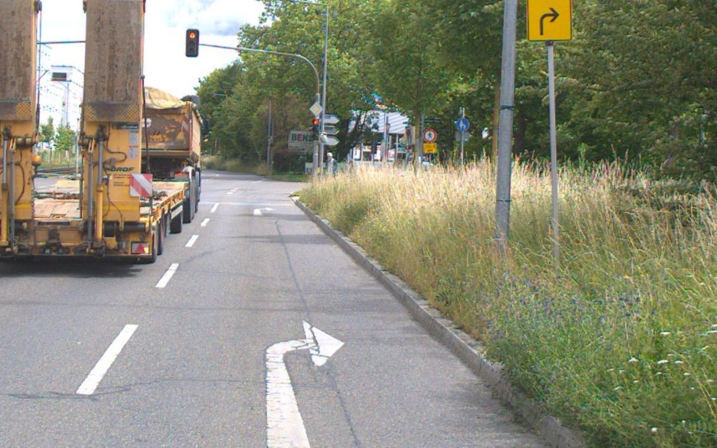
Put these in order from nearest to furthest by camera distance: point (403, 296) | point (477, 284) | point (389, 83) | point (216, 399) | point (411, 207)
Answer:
1. point (216, 399)
2. point (477, 284)
3. point (403, 296)
4. point (411, 207)
5. point (389, 83)

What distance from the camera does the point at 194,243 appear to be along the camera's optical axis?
1942 cm

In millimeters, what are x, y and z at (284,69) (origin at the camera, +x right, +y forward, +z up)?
(-5323, 78034, 10652)

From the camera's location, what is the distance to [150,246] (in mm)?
13989

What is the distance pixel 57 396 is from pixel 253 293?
5.67m

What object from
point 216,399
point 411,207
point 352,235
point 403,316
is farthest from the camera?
point 352,235

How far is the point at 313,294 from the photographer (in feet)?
41.4

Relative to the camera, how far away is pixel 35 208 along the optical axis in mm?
14214

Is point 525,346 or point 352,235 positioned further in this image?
point 352,235

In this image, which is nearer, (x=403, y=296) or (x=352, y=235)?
(x=403, y=296)

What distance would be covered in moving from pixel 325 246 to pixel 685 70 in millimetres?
8326

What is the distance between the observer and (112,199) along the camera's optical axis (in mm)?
13710

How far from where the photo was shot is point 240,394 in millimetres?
7266

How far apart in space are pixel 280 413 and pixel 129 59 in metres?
7.72

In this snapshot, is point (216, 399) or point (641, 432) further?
point (216, 399)

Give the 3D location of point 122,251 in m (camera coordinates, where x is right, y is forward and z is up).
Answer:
(-3.05, 13.89, -0.34)

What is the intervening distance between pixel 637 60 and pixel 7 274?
845 centimetres

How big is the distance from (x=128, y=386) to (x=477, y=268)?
3692mm

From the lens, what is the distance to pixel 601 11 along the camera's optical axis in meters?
12.0

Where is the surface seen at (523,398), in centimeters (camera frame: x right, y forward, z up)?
(103, 697, -104)

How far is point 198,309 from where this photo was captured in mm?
11304

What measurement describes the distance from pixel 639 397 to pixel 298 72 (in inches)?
2887

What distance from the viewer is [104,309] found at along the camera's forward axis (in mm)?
11027
